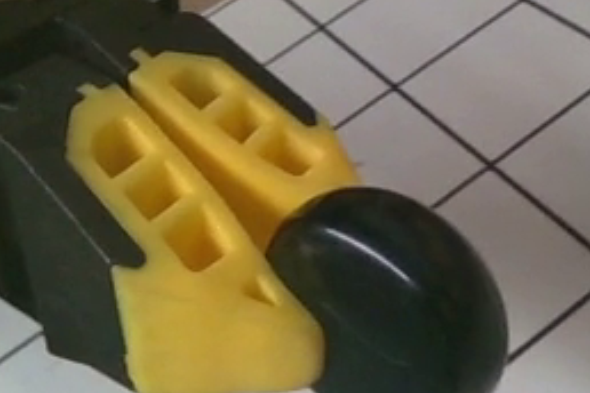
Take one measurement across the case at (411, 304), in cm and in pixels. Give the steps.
Physical size ≈ 3.1 cm
Endpoints: (324, 335), (490, 277)
Size in pixels = sqrt((490 - 324)^2 + (335 - 277)^2) = 176 px
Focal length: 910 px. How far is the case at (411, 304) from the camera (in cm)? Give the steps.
Depth = focal length * physical size / size in pixels = 910 * 3.1 / 176 = 16.0 cm
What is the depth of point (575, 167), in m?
0.45
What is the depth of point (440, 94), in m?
0.53
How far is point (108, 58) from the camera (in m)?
0.18
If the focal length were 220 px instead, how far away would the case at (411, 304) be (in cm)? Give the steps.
Depth = focal length * physical size / size in pixels = 220 * 3.1 / 176 = 3.9 cm
